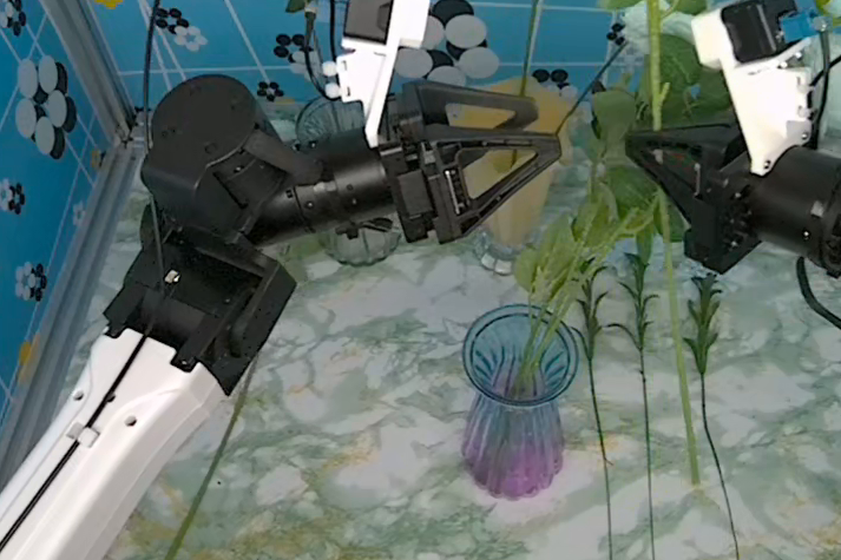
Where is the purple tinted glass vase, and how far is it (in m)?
(523, 360), 0.780 m
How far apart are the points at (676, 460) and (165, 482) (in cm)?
53.7
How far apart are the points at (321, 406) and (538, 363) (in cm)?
29.7
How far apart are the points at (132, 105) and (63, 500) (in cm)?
93.0
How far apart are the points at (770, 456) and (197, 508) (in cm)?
59.9
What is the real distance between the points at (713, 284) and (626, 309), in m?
0.107
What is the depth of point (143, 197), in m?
1.147
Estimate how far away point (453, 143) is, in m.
0.480
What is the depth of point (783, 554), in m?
0.855
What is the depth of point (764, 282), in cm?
105.7
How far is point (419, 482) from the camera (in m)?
0.903
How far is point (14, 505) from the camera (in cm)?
42.4
